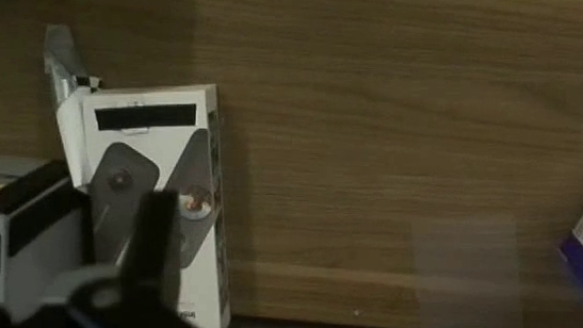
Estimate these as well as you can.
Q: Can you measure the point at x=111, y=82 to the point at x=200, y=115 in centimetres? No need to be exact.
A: They're about 12 cm apart.
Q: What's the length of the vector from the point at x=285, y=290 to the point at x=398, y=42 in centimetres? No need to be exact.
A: I'd say 26 cm.
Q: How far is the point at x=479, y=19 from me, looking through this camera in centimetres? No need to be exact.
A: The camera is 70 cm from the point at x=479, y=19.
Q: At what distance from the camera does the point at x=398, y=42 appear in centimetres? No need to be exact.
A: About 71 cm from the camera.
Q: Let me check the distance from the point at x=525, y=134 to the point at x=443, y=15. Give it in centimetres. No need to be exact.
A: It's about 13 cm.
